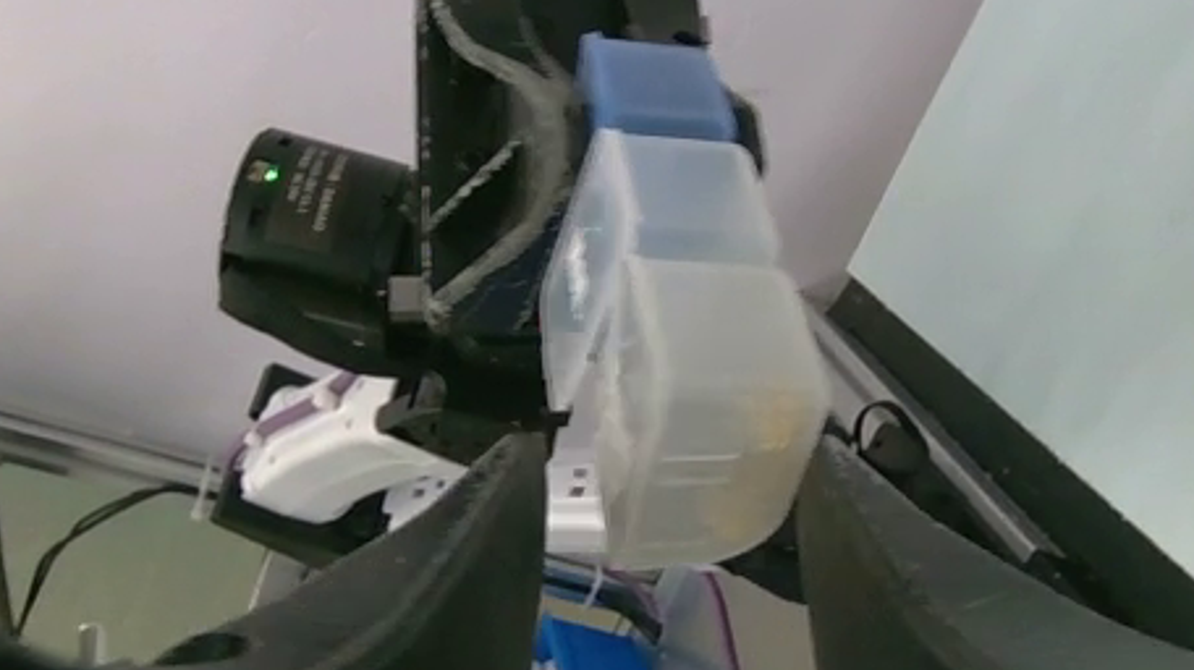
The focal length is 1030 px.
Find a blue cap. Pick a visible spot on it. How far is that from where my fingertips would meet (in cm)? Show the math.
Where the fingertips would meet: at (670, 455), depth ≈ 14.9 cm
Blue cap: at (650, 98), depth ≈ 15.9 cm
Ahead = object depth - fingertip depth = 15.9 - 14.9 = 1.0 cm
Right of the fingertips ≈ -0.3 cm
Down from the fingertips ≈ -5.4 cm
Straight-line distance = √(ahead² + right² + down²) = √(1.0² + (-0.3)² + (-5.4)²) = 5.5 cm
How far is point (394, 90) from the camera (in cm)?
69.5
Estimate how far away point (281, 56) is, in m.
0.674
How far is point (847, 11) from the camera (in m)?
0.740
